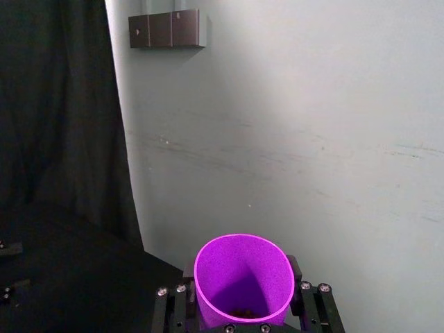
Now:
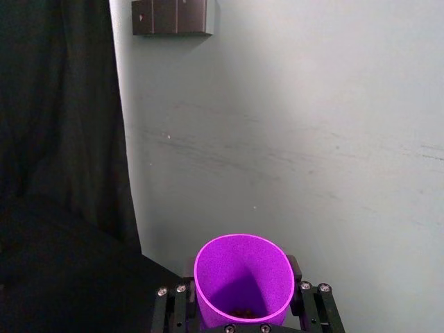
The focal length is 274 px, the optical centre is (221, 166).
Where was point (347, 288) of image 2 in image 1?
[336, 278]
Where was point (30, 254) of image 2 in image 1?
[43, 255]
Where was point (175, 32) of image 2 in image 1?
[170, 45]
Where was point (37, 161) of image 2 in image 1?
[43, 169]
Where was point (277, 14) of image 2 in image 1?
[263, 28]
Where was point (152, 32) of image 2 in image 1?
[148, 46]
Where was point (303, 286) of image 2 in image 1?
on the gripper
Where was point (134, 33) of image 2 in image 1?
[131, 46]
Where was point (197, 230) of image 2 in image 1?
[196, 229]
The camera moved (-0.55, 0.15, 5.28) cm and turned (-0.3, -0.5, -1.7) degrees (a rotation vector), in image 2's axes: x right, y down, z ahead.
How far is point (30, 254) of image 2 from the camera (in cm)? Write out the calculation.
In image 1: (43, 255)
Lens distortion: small
Corrected for the turn = (43, 255) rotated by (0.3, 0.5, 1.7) degrees = (44, 248)
Disparity in x = 44 - 30 = 14 px
Pixels from centre = 44 - 221 = -177 px
Depth = (focal length × move right - pixels from centre × move ahead) / disparity = (274 × (-0.55) - (-177) × 5.28) / 14 = (-150.7 - (-934.56)) / 14 = 783.86 / 14 = 56.0 cm
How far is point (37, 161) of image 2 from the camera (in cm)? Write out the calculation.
In image 1: (43, 169)
Lens distortion: small
Corrected for the turn = (43, 169) rotated by (0.3, 0.5, 1.7) degrees = (46, 162)
Disparity in x = 46 - 37 = 9 px, too small to triangulate
Estimated depth ≈ 80.6 cm
